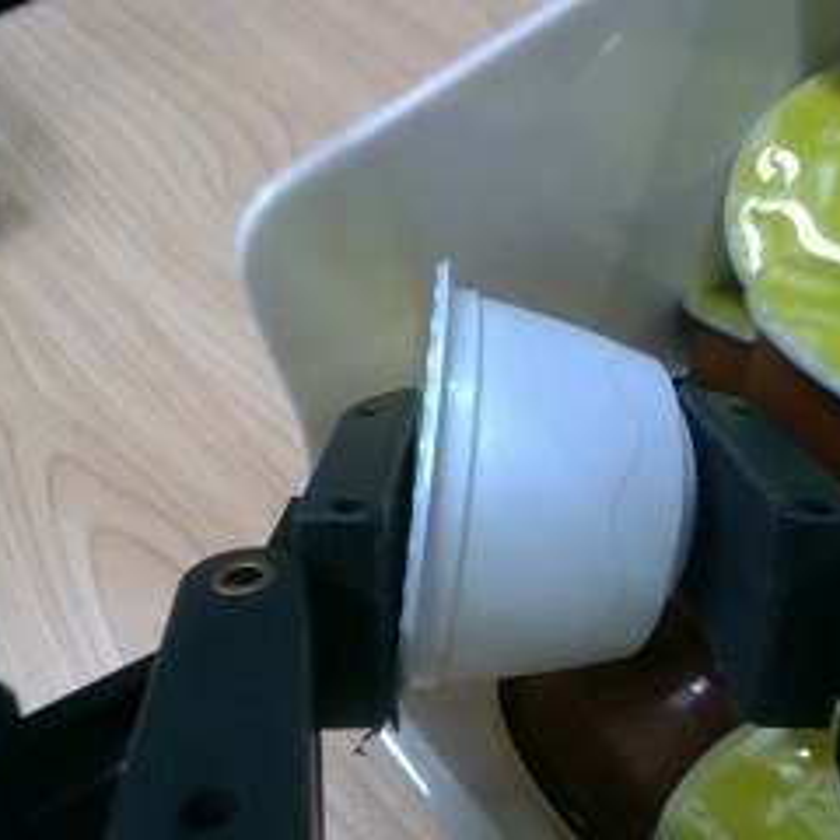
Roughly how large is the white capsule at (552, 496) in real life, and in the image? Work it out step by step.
Physical size ≈ 4.1 cm
Edges: (536, 671), (569, 323)
Size in the image = √((569 − 536)² + (671 − 323)²) = 350 px
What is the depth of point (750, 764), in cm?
7.7
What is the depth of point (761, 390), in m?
0.090
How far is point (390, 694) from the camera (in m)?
0.078
